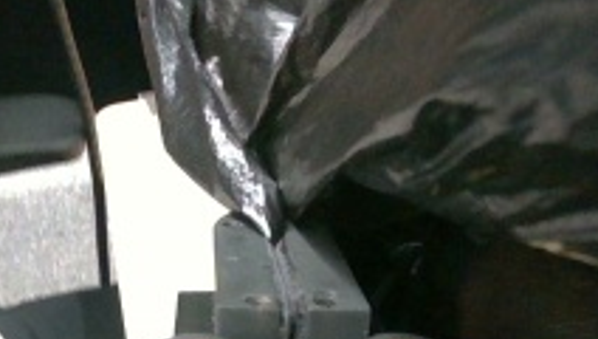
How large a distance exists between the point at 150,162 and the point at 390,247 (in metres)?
0.478

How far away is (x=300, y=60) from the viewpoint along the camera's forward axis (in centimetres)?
8.9

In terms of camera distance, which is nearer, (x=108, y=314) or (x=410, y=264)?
(x=410, y=264)

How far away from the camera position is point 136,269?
17.88 inches

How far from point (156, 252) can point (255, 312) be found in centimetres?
40.7

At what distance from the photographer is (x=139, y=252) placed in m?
0.469

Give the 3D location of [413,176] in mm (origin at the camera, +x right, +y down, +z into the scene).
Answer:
(14, 1, 82)

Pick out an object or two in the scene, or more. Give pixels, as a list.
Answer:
- bag (528,60)

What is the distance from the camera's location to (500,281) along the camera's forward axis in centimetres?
9.6

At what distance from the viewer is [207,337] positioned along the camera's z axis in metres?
0.075

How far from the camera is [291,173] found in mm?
98

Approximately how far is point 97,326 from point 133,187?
0.125m

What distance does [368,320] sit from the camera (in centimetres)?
8.1

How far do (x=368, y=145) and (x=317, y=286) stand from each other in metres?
0.020

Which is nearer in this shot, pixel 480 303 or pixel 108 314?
pixel 480 303

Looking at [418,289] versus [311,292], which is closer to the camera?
[311,292]

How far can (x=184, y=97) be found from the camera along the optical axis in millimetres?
117

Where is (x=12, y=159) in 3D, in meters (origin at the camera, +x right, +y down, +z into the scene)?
(-0.234, -0.009, 0.475)
